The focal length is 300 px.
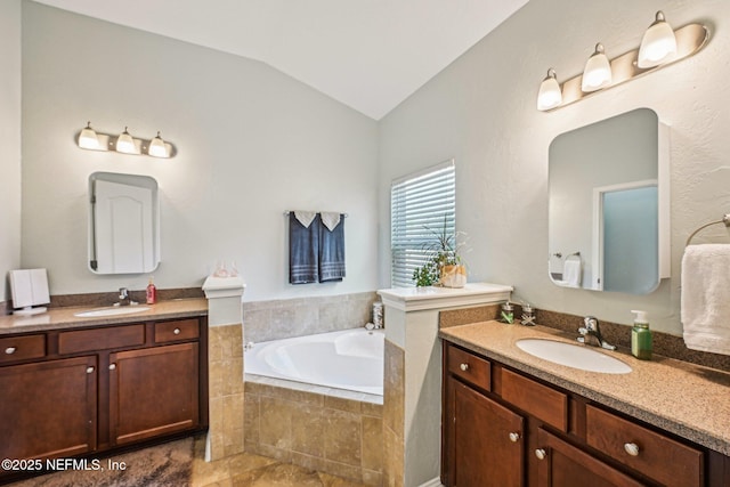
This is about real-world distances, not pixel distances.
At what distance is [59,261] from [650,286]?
3587 millimetres

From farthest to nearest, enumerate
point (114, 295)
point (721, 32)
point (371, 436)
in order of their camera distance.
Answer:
point (114, 295)
point (371, 436)
point (721, 32)

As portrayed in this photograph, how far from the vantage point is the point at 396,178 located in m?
3.05

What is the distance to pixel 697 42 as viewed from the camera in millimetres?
1146

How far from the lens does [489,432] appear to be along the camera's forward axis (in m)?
1.34

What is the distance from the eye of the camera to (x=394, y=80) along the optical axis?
8.75 ft

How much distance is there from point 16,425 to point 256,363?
4.30ft

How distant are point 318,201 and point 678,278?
2.60 metres

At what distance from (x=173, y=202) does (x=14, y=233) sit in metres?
0.96

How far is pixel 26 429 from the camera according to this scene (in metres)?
1.73

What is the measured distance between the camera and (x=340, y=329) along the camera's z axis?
3.12 m

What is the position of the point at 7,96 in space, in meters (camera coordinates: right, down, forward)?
(-2.37, -0.97, 2.00)

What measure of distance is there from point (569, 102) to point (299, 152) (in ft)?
7.31

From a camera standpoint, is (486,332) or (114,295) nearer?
(486,332)

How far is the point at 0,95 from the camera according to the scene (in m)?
1.92

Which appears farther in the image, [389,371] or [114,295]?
[114,295]

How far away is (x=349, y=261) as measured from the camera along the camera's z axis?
3.21m

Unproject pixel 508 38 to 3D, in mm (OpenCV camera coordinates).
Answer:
(896, -1285, 1887)

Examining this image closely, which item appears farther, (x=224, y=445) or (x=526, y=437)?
(x=224, y=445)

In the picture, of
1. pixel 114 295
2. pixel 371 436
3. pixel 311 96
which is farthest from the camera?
pixel 311 96

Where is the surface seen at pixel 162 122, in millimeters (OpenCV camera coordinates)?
(-1673, -999, 2490)

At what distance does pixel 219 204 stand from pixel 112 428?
5.65 feet

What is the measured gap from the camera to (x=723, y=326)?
0.99 meters
